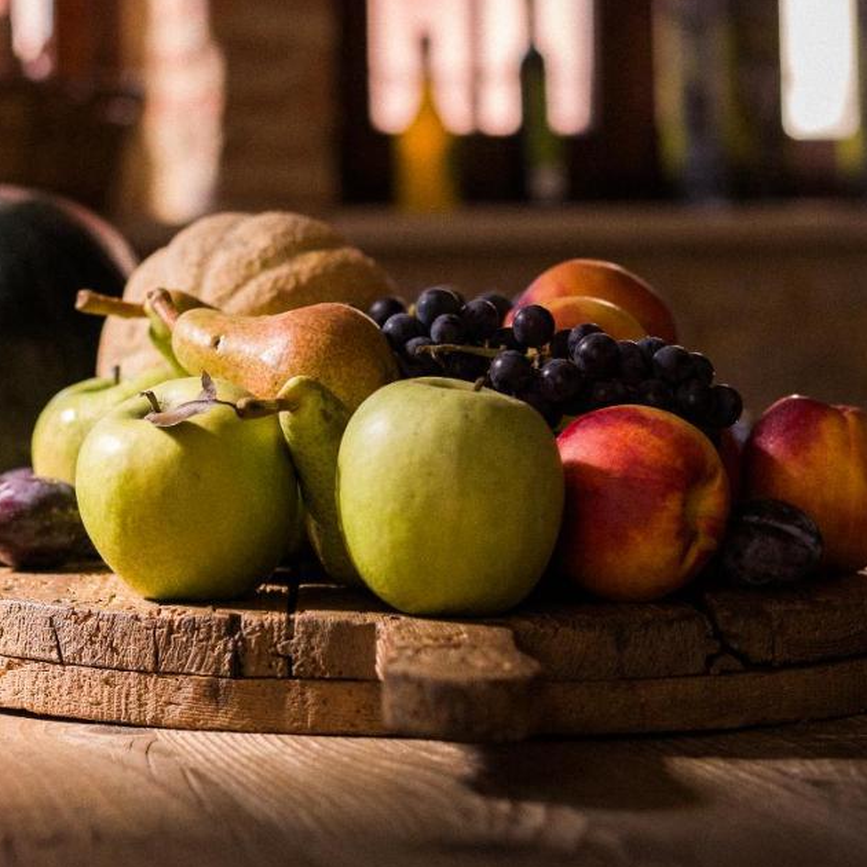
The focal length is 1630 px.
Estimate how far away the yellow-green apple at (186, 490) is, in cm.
84.7
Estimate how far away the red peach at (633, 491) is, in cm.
85.2
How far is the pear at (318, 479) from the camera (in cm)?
88.2
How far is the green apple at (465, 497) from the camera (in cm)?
80.1
